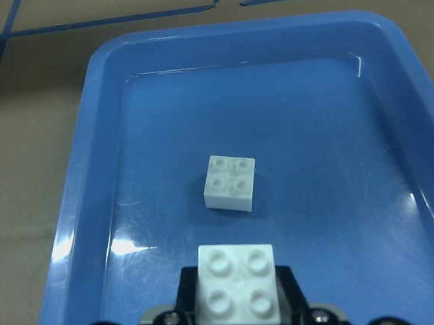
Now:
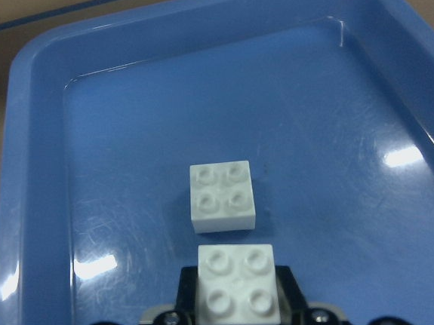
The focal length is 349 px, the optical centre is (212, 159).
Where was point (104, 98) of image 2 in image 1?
[155, 94]
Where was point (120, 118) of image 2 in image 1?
[164, 112]
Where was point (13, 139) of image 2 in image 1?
[84, 115]
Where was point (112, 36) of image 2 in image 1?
[168, 46]
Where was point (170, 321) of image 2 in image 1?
on the gripper
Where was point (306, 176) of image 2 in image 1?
[300, 179]
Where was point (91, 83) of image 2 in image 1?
[147, 81]
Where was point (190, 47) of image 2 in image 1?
[229, 63]
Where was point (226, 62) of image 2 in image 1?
[256, 79]
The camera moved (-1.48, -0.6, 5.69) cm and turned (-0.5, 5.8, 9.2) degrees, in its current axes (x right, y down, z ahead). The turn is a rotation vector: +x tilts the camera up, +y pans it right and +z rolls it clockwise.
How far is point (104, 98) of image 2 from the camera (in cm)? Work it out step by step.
Same point in image 1: (155, 94)
Lens distortion: small
Corrected for the turn = (155, 94) rotated by (0.5, -5.8, -9.2) degrees = (108, 102)
Parallax in x = 108 - 104 = 4 px, too small to triangulate
Estimated depth ~ 24.8 cm
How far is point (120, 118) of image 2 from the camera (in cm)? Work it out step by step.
Same point in image 1: (164, 112)
Lens distortion: small
Corrected for the turn = (164, 112) rotated by (0.5, -5.8, -9.2) degrees = (120, 119)
Parallax in y = 119 - 118 = 1 px, too small to triangulate
Estimated depth ~ 23.7 cm
